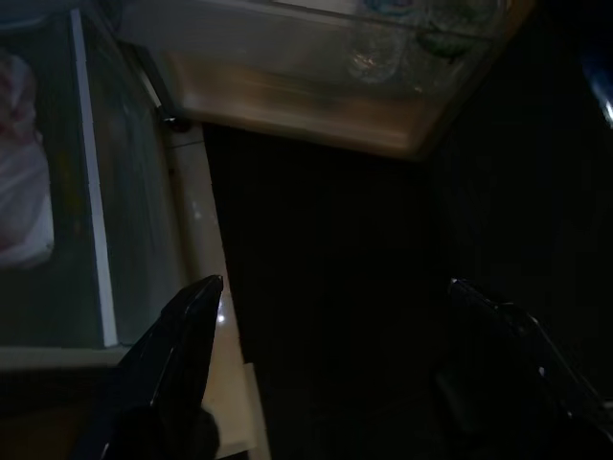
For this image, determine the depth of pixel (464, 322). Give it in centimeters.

10.2 centimeters.

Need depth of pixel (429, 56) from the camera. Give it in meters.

0.402 meters.

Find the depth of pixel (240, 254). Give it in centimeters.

73.2 centimeters.

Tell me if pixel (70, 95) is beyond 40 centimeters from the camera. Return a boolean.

True

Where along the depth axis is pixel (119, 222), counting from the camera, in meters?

0.472 meters.

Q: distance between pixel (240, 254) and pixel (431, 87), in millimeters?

447 millimeters.

